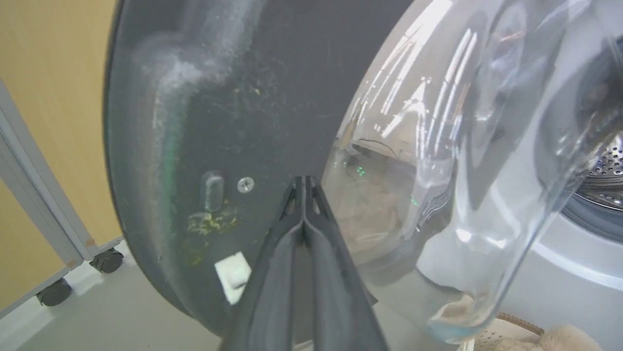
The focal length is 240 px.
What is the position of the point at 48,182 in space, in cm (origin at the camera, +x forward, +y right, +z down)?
(57.2, -66.1, 3.1)

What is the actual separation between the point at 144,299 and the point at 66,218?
323 millimetres

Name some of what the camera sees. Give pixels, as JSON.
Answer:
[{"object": "door", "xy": [219, 98]}]

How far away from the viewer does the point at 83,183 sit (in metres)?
0.625

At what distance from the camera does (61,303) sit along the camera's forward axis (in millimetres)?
684

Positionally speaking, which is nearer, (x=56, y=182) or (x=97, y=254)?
(x=56, y=182)

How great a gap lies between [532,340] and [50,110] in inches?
42.55

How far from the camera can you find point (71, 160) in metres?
0.586

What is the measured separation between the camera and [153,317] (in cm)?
65.3

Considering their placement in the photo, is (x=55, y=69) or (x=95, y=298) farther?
(x=95, y=298)

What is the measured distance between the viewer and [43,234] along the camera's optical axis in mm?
609

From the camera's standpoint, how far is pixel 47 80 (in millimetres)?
484

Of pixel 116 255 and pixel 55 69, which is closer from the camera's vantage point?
pixel 55 69

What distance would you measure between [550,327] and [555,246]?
19.6cm

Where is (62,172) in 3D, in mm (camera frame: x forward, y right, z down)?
(581, -631, 6)

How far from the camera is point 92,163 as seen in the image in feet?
2.039

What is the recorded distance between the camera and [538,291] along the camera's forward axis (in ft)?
1.428

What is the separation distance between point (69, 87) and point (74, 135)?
120mm
